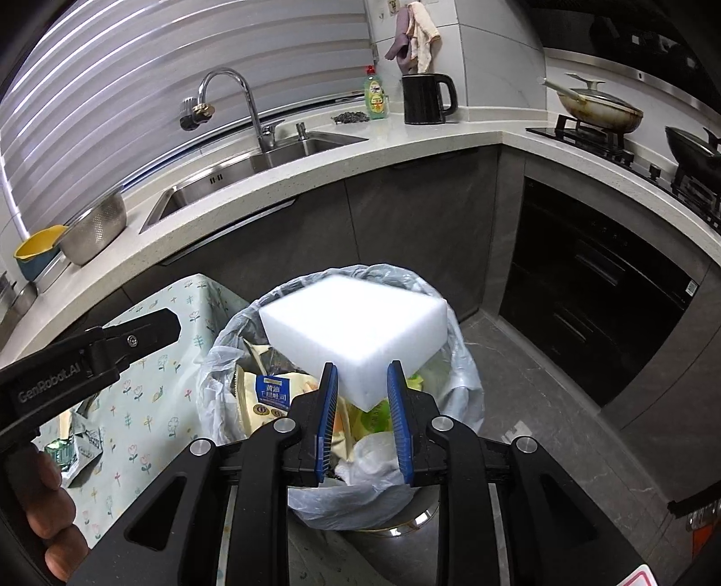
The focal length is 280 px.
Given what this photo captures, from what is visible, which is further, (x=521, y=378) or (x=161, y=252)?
(x=521, y=378)

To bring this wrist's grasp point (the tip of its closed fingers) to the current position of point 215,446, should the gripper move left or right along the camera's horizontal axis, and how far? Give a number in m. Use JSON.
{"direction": "left", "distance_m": 0.044}

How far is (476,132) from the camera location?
0.588 meters

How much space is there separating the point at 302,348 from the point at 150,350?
81 millimetres

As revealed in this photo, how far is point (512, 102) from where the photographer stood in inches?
28.50

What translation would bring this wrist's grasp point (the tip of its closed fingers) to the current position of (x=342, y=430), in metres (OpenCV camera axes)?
(-0.022, 0.099, 0.145)

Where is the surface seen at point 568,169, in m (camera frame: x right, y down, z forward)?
(0.519, -0.336, 0.499)

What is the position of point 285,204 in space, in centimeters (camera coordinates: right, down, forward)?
(-14.2, -18.3, 48.5)

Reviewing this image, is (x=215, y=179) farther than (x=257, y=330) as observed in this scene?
Yes

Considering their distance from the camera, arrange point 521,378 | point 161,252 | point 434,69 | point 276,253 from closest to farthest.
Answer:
point 161,252, point 276,253, point 434,69, point 521,378

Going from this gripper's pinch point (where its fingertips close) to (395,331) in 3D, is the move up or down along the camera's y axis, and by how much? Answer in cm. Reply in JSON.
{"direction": "up", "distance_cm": 2.4}

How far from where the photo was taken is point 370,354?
0.116 metres

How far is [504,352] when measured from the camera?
1.016 meters

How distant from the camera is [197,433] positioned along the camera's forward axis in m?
0.195

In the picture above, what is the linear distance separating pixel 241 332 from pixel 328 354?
0.649ft

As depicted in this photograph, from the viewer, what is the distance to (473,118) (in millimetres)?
689

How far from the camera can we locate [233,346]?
269 mm

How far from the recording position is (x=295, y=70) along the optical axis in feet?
2.518

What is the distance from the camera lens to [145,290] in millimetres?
426

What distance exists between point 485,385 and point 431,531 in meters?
0.560

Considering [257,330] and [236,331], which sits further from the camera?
[257,330]

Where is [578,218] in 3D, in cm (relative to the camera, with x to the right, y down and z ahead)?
(57.2, -22.4, 54.9)

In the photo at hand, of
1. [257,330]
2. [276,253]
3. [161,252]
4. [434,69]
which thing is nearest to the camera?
[257,330]

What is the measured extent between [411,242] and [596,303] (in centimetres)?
58.5

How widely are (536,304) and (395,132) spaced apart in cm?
71.9

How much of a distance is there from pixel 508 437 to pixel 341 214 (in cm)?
86.9

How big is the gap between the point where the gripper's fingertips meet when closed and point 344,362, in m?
0.018
